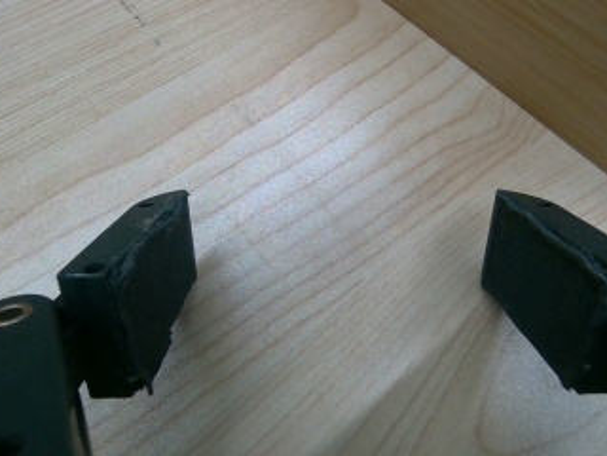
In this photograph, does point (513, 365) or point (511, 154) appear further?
point (511, 154)

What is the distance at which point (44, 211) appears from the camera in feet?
0.361

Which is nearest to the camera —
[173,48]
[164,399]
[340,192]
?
[164,399]

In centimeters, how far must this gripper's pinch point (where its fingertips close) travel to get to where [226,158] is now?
4.1

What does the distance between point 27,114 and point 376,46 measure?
0.362 feet

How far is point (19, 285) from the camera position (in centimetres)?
10.1

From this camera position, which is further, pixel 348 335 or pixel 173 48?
pixel 173 48

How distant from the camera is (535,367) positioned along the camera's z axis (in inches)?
3.64

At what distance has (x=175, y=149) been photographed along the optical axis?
118mm

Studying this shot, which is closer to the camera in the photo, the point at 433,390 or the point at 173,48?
the point at 433,390

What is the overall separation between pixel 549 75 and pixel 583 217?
4.0 centimetres

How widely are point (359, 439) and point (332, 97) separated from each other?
9.3 centimetres

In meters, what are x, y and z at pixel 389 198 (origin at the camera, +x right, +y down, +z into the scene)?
(0.023, -0.008, 0.111)

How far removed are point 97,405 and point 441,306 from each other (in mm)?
81

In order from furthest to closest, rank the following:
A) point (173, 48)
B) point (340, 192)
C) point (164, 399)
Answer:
point (173, 48) → point (340, 192) → point (164, 399)

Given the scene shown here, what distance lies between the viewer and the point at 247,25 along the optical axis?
0.139 m

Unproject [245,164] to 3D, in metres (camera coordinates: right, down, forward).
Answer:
(-0.016, -0.018, 0.116)

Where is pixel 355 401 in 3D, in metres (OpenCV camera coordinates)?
(0.011, 0.038, 0.090)

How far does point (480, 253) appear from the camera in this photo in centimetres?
10.4

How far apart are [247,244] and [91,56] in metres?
0.086

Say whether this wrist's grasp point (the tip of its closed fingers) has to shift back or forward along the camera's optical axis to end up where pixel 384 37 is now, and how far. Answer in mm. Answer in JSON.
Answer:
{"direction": "forward", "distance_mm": 25}

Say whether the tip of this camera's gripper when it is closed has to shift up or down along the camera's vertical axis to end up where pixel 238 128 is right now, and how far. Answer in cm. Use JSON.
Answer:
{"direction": "up", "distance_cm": 3.1}

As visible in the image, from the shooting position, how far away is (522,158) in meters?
0.116

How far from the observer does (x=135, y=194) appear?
11.2cm

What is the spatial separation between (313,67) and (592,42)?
0.075 meters

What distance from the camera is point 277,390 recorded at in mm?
91

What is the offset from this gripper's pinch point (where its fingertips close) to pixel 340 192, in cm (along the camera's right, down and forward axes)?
(-0.2, -1.2, 0.1)
